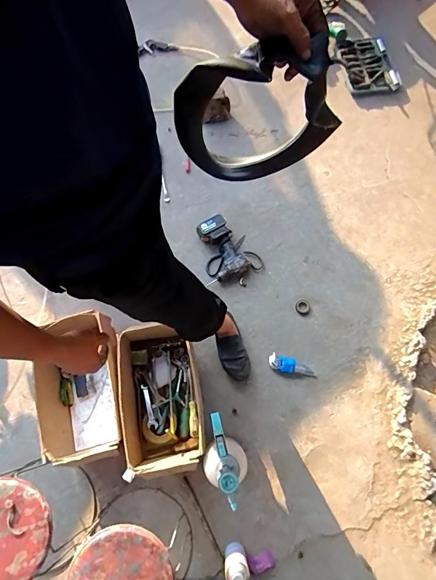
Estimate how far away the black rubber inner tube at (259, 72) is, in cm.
61.3
